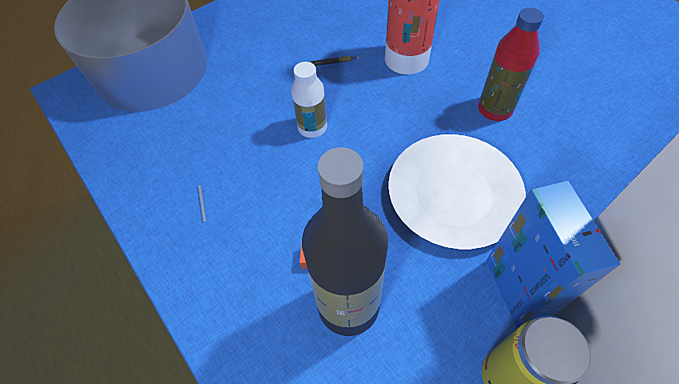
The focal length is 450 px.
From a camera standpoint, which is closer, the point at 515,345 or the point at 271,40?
the point at 515,345

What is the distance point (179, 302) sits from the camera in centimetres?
56.1

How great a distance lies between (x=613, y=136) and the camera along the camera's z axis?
0.671 meters

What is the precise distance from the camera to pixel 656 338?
1.171 feet

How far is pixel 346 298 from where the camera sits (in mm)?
412

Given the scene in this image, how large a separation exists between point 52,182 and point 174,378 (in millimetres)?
769

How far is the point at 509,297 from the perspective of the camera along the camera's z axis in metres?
0.529

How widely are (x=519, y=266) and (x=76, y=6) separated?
0.759 metres

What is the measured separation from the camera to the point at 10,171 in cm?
144.8

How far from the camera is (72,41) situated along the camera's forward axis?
2.341 ft

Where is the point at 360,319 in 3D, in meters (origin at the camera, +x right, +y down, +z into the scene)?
(0.023, 0.137, 0.481)

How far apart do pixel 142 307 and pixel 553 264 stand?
3.588ft

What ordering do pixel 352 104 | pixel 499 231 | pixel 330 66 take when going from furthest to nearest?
pixel 330 66, pixel 352 104, pixel 499 231

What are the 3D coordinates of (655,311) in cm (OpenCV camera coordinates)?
(25.2, 9.5, 35.7)

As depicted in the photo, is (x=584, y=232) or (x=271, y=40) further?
(x=271, y=40)

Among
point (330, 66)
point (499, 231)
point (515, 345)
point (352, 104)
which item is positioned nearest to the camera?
point (515, 345)

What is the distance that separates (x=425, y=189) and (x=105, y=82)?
0.505m

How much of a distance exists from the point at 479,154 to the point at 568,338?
0.321 meters

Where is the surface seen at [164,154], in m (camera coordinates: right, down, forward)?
(-0.267, -0.058, 0.684)

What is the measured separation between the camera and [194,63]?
2.395ft

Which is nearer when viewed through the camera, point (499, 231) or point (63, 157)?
point (499, 231)

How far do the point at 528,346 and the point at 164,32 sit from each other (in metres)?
0.783

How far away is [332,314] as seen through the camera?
0.465 m
